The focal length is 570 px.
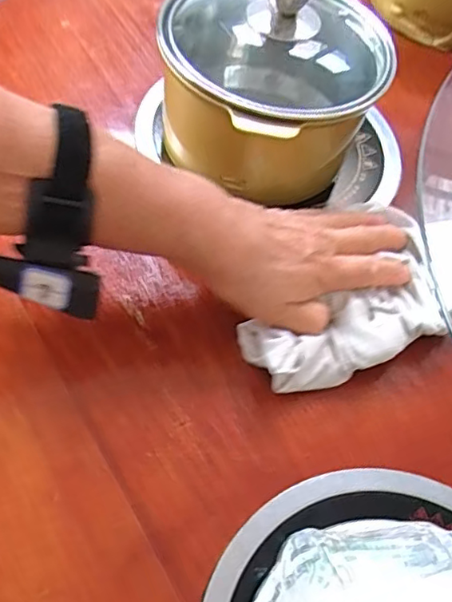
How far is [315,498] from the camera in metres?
0.325

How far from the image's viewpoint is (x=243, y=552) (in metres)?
0.301

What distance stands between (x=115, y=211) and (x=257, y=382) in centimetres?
13.9

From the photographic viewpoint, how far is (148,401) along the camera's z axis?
0.349 m

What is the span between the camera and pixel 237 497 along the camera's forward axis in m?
0.321

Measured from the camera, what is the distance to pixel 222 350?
38.1 cm

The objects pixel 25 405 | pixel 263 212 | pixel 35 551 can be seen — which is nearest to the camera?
pixel 35 551

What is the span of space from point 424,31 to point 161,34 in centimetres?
31.0

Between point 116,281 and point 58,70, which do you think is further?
point 58,70

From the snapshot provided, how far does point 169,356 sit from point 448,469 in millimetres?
190

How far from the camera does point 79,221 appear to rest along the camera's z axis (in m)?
0.320

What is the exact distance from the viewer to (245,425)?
351 mm

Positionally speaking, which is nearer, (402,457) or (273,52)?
(402,457)

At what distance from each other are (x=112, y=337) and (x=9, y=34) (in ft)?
1.022

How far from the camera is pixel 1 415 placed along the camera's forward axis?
33.1cm

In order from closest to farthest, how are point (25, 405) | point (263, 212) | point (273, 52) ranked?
point (25, 405) → point (263, 212) → point (273, 52)

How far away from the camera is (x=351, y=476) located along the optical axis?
337mm

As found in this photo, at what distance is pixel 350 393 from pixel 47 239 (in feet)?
0.695

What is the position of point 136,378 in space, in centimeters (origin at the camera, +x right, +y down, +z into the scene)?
(-5.7, 5.1, 35.8)

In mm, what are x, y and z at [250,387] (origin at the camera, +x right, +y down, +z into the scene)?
(16, 58, 368)

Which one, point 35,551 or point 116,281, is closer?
point 35,551

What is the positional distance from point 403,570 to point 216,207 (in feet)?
0.737

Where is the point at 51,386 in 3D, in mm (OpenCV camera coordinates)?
(-110, 55, 349)
